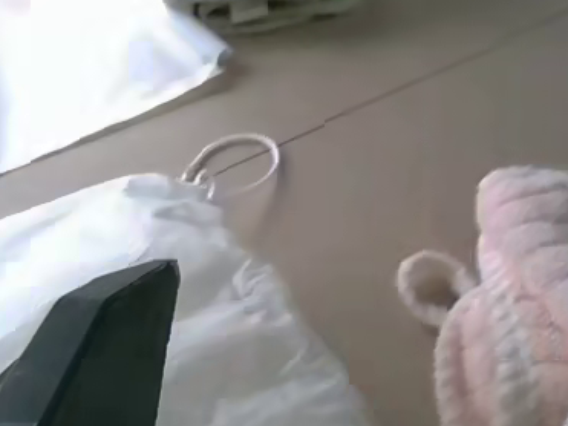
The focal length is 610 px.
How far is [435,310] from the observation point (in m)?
0.199

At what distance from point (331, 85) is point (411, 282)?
0.166m

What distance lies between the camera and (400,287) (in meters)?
0.209

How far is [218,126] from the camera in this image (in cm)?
32.4

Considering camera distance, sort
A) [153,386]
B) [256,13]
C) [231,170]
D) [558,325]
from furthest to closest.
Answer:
[256,13], [231,170], [558,325], [153,386]

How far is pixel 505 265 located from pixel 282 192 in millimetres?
129

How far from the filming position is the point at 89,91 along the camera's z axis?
35.8cm

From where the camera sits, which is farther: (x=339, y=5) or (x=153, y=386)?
(x=339, y=5)

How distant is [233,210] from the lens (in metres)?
0.265

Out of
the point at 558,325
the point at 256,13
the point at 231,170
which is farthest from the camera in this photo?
the point at 256,13

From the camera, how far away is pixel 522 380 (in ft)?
0.448

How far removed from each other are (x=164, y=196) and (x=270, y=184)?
6.9 cm

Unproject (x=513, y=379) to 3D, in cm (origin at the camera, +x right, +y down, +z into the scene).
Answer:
(5.5, 4.0, 13.9)

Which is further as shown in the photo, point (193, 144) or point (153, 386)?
point (193, 144)

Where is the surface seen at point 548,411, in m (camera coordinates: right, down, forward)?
(0.060, 0.045, 0.130)

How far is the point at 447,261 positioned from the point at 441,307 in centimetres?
2.3

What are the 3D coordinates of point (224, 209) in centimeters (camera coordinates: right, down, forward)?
(-2.6, -0.1, 26.7)

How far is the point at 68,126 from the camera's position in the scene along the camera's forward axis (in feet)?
1.099

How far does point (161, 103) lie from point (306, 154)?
0.101 metres

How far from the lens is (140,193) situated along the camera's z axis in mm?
217

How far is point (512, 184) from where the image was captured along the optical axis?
0.185 meters

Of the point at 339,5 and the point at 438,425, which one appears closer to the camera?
the point at 438,425

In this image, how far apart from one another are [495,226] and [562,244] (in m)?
0.021
